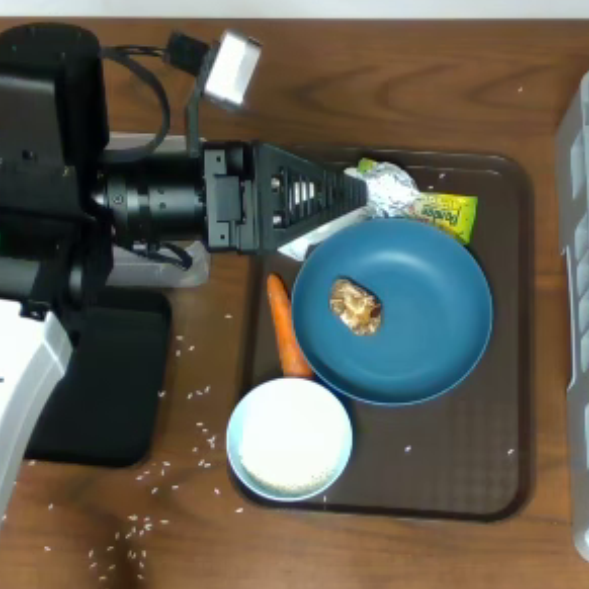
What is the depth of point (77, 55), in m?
0.496
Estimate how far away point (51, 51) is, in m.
0.498
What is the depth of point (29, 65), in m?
0.483
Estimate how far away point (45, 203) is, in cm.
52.2
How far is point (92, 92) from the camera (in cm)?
51.0
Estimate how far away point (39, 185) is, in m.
0.514
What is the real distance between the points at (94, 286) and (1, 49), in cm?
13.5
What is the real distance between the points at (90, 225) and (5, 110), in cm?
7.7
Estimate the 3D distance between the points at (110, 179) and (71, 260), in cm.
7.3
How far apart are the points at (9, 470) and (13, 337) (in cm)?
6.8
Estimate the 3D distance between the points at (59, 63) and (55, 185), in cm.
6.6
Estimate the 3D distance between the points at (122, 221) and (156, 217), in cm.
2.1
